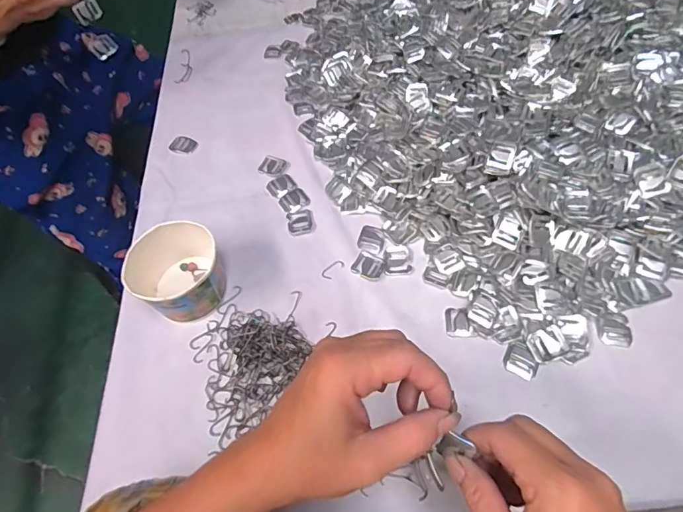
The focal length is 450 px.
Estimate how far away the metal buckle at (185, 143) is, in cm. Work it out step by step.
Opposite edges: (170, 143), (197, 147)
Physical size ≈ 4.1 cm
Size in the image = √((197 − 170)² + (147 − 143)²) = 27 px
Distance from the camera = focal length × physical size / size in the image = 450 × 4.1 / 27 = 68.3 cm
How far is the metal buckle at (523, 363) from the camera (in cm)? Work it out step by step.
Opposite edges: (505, 351), (538, 368)
Physical size ≈ 3.7 cm
Size in the image = √((538 − 505)² + (368 − 351)²) = 37 px
Distance from the camera = focal length × physical size / size in the image = 450 × 3.7 / 37 = 45.0 cm
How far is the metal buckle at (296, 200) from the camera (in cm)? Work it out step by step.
Opposite edges: (282, 208), (305, 193)
Physical size ≈ 3.7 cm
Size in the image = √((305 − 282)² + (208 − 193)²) = 27 px
Distance from the camera = focal length × physical size / size in the image = 450 × 3.7 / 27 = 61.7 cm
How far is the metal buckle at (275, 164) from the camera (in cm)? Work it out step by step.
Opposite edges: (262, 161), (286, 171)
Physical size ≈ 3.6 cm
Size in the image = √((286 − 262)² + (171 − 161)²) = 26 px
Distance from the camera = focal length × physical size / size in the image = 450 × 3.6 / 26 = 62.3 cm
